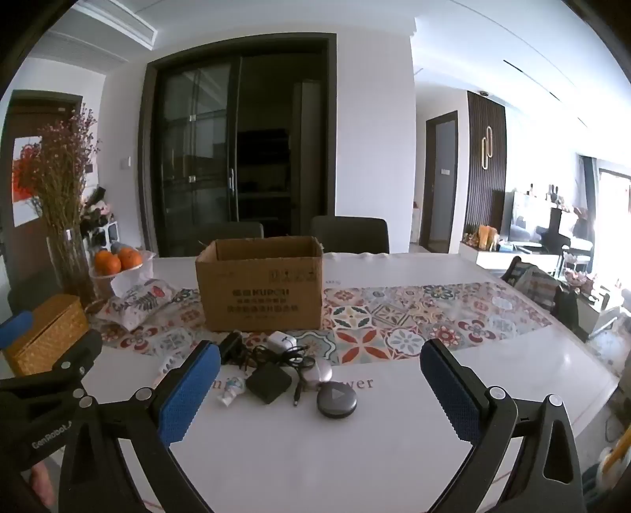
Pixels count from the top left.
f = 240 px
> Give me the direct distance from the surface at x=330, y=467 to the surface at x=232, y=243. Roughly is fine.
46 centimeters or so.
> Tell me how far into the scene the surface at x=232, y=243 sits, measured from the camera. Roughly is fine.
About 51 centimeters from the camera.
> Checking: how far is the surface at x=423, y=81 from my camera right now? Roughly is fine.
Around 214 centimeters.
> Distance from the surface at x=432, y=289 to the surface at x=504, y=267? Roughly is fine.
It's about 250 centimeters.
> Tell me the distance between the surface at x=423, y=81 and the surface at x=425, y=397. Roughly is fine.
I get 337 centimeters.
> Which is the closer of the two, the surface at x=479, y=155 or the surface at x=432, y=289?
Looks like the surface at x=432, y=289.
